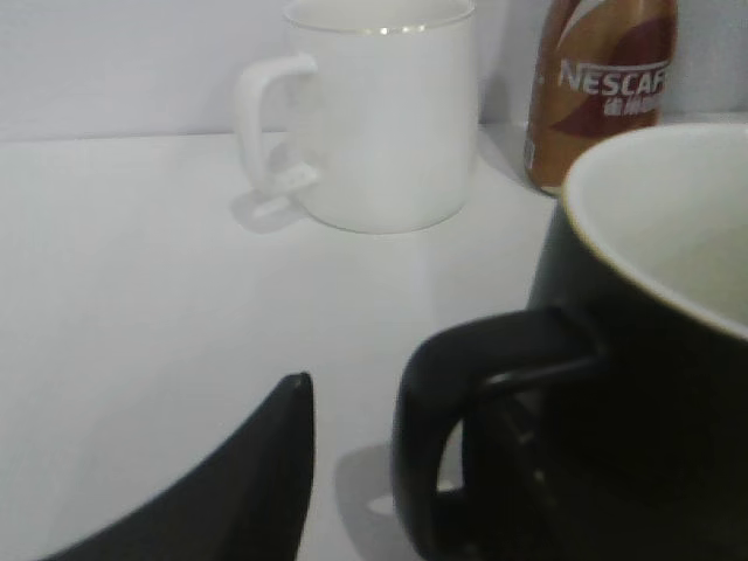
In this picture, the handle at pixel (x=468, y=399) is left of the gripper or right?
right

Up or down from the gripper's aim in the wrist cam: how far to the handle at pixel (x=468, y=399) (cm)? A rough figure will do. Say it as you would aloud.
two centimetres up

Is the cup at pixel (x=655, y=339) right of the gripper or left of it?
right

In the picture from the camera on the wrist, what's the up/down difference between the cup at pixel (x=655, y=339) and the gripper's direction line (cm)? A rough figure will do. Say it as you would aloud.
four centimetres up

